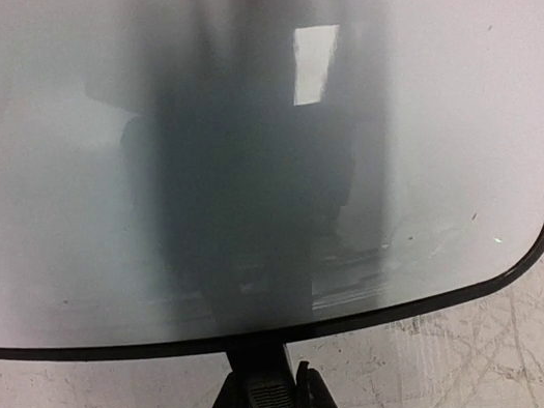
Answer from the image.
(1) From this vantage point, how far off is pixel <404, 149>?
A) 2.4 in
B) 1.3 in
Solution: A
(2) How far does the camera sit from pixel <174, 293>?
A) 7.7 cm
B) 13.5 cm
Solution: A
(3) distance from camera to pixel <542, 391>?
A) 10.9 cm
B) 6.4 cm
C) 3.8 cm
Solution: A
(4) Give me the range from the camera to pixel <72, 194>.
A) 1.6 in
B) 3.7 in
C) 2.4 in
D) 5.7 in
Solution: C
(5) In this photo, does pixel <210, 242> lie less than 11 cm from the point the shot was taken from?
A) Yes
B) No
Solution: A
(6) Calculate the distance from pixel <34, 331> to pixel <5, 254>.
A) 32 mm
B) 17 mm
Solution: A
